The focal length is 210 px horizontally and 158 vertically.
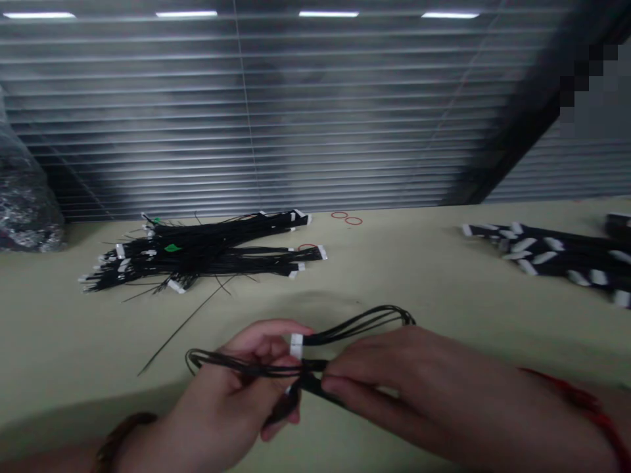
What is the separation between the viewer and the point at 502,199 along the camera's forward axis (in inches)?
24.53

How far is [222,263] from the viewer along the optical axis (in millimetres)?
302

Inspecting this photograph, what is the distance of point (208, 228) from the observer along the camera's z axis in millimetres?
371

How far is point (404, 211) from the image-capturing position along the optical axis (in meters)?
0.549

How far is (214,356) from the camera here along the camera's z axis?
134 millimetres

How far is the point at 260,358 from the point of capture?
6.55 inches

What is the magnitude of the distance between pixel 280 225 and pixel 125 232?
0.331 metres

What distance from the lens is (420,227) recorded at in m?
0.474

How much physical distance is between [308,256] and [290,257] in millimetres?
29

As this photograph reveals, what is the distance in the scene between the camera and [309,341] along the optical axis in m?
0.158

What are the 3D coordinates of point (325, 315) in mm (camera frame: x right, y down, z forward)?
(10, 125, 255)

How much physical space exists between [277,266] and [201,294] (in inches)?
4.63

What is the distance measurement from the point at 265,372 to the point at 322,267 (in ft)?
0.686

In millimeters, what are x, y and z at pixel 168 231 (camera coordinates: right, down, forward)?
(-282, -15, 354)

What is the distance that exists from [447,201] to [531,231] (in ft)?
0.675

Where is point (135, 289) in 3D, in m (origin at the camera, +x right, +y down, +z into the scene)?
(-0.245, 0.097, 0.241)

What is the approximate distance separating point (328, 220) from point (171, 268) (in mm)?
333

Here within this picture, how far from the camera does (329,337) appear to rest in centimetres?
16.2
